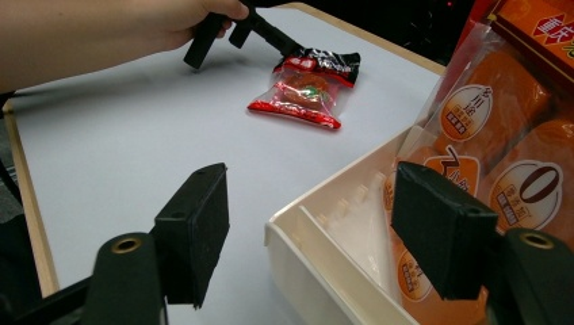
Is pixel (505,127) more than 0.19 m from where the picture was taken? Answer yes or no. Answer: No.
If you stretched a string from pixel (425,134) straight to pixel (234,195), how long would it be? Answer: Roughly 0.17 m.
How much distance separates the camera from pixel (493,276)? Answer: Roughly 0.07 m.
Which is nearer to the camera, would you say: pixel (517,198) or pixel (394,145)? Answer: Pixel (517,198).
how far pixel (394,145) from pixel (493,276) Answer: Roughly 0.21 m.
How much distance lies between pixel (245,294) and pixel (505,127), point to point? Answer: Roughly 0.19 m.
Which lies at a shorter distance from the camera: pixel (234,195) or pixel (245,294)? Answer: Pixel (245,294).
